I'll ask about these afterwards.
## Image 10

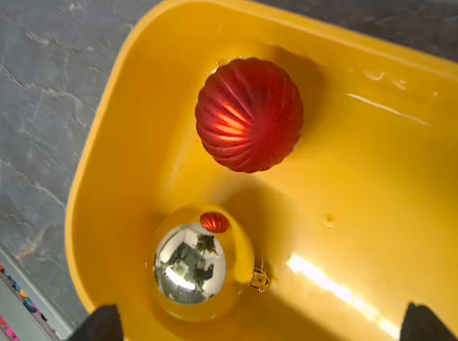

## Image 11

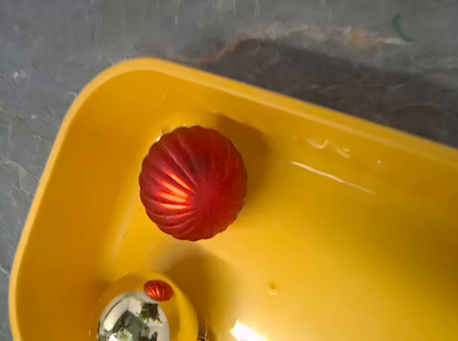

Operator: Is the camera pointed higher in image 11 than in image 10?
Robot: yes
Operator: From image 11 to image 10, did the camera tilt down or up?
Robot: down
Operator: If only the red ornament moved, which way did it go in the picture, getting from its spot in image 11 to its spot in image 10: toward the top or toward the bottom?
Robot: toward the top
